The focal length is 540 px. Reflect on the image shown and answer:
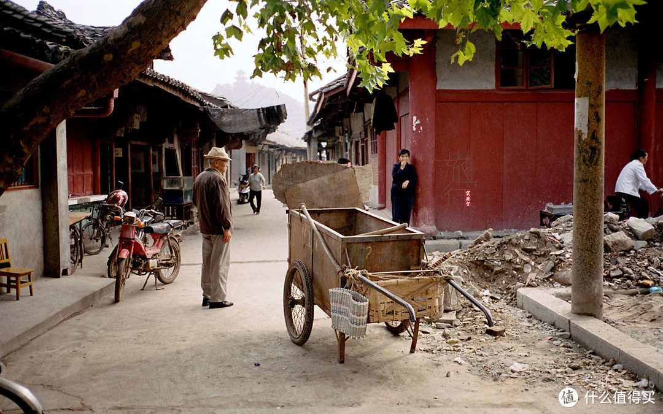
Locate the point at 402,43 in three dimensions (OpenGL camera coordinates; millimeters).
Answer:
(562, 1299, -4270)

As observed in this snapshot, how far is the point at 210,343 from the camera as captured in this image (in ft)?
16.0

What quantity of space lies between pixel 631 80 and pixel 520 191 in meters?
2.80

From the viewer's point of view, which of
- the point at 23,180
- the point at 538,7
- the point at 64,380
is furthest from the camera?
the point at 23,180

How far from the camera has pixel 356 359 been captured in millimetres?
4445

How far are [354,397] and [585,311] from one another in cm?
251

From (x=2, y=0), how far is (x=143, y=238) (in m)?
3.35

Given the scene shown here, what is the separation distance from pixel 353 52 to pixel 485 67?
15.7 ft

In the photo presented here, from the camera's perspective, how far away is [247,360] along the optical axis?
4.43m

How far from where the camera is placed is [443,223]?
1002cm

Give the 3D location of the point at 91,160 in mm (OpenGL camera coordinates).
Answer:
(-4970, 967, -11172)

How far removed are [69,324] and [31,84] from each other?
3187 mm

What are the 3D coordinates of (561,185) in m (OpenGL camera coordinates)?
(4.28, 0.40, -10.04)

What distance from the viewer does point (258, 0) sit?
4.21m

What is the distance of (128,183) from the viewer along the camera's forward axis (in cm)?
1309

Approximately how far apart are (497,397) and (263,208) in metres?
17.4

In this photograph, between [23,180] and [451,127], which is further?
[451,127]

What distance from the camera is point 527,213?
33.1ft

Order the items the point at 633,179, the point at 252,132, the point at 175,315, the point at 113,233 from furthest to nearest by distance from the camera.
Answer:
the point at 252,132
the point at 113,233
the point at 633,179
the point at 175,315

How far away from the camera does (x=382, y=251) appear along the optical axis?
4.35 meters

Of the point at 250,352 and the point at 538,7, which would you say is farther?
the point at 250,352

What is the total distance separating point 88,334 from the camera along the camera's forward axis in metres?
5.18
